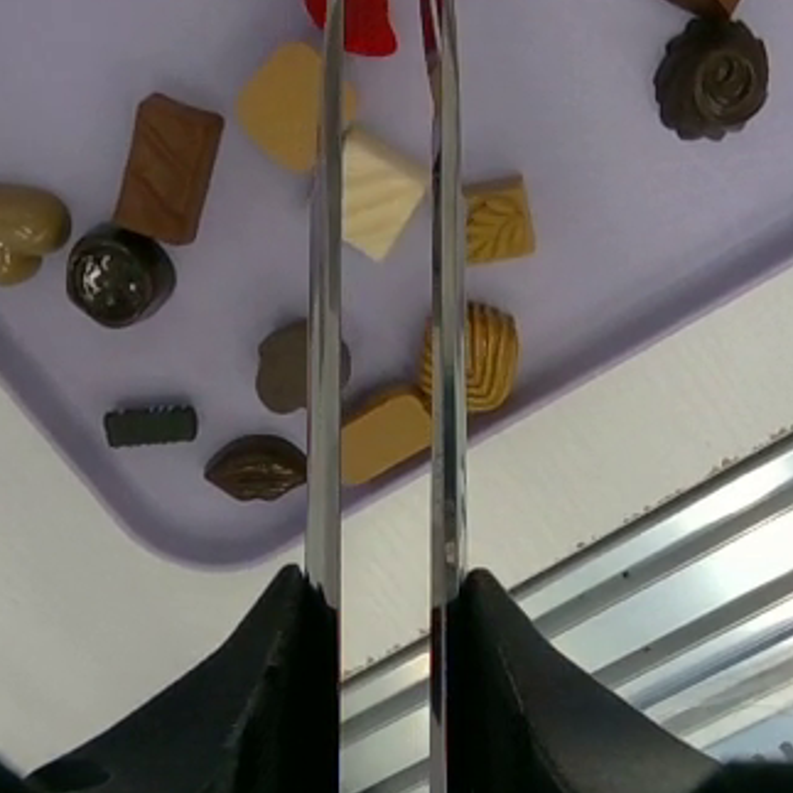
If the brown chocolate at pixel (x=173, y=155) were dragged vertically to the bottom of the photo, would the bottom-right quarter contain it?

no

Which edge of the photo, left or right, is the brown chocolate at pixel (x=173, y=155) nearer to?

left

